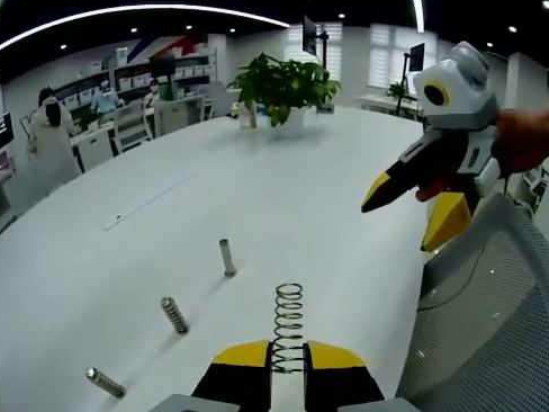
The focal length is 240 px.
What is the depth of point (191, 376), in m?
0.200
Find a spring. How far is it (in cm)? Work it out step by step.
Location: (288, 324)
Edge pixels: (273, 328), (302, 328)
Size in the image = 302 − 273 = 29 px
Actual size ≈ 3.2 cm
Depth = focal length × actual size ÷ size in the image = 240 × 3.2 ÷ 29 = 26.5 cm
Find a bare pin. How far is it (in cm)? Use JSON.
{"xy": [227, 259], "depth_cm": 30.0}
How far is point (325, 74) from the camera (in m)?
0.690
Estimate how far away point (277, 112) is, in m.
0.740
